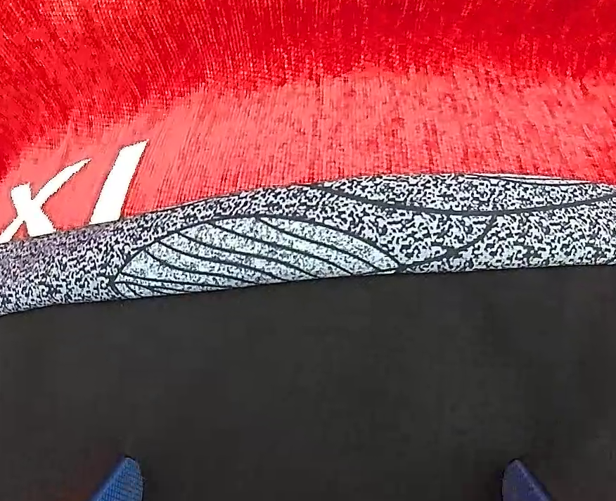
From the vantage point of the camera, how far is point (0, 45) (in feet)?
0.477

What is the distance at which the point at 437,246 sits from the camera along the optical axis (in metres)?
0.125

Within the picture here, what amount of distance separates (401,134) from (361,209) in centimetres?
6.3

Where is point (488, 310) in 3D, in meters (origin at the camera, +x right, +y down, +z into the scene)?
(0.053, 0.016, 0.118)

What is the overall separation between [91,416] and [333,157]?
0.420ft

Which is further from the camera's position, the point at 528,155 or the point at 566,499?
the point at 528,155

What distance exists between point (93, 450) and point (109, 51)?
168mm

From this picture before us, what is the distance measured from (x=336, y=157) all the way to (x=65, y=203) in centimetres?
12.7

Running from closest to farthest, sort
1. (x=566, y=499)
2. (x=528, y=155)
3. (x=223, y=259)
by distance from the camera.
(x=566, y=499) < (x=223, y=259) < (x=528, y=155)

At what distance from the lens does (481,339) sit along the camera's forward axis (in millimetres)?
114

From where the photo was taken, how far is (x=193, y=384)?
0.387ft

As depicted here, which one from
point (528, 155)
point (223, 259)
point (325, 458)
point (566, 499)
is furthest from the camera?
point (528, 155)

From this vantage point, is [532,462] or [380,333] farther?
[380,333]

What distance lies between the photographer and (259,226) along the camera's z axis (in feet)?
0.425

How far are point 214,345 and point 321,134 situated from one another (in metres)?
0.099

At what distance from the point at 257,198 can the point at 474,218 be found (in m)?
0.065

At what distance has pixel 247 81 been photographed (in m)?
0.199

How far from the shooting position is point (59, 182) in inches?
7.62

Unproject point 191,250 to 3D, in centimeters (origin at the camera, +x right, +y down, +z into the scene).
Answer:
(-3.6, -0.1, 13.2)

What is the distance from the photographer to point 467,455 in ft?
0.317

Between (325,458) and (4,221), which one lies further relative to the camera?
(4,221)

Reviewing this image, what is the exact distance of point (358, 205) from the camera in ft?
0.412

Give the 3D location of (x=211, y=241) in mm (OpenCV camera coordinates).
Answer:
(-30, -3, 132)
